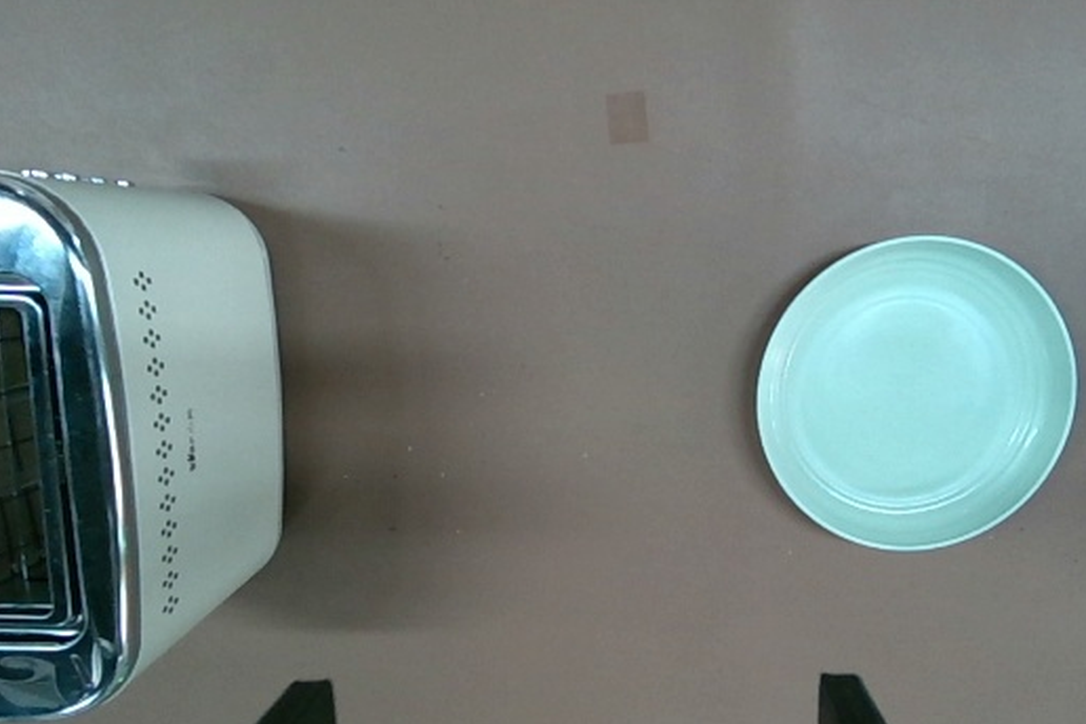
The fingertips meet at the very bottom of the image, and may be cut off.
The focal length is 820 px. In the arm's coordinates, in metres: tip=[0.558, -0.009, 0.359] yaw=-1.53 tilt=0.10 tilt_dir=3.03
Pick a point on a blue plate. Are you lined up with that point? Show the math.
Blue plate: at (918, 369)
Where the gripper would land: (626, 377)
Error right in the image ≈ 0.185 m
Error up in the image ≈ 0.003 m
Image right, in the arm's axes = (cos(yaw), sin(yaw)) = (cos(-1.53), sin(-1.53)) = (0.041, -0.999)
Image up, in the arm's axes = (-sin(yaw), cos(yaw)) = (0.999, 0.041)
Move = error right · image right + error up · image up = 0.185 · (0.041, -0.999) + 0.003 · (0.999, 0.041) = (0.011, -0.185) m
New position = tip + move = (0.558, -0.009) + (0.011, -0.185) = (0.569, -0.194) m
Length of the move = √(0.011² + (-0.185)²) = 0.185 m
Lined up (within 0.02 m)? 0.185 ≥ 0.02, so no
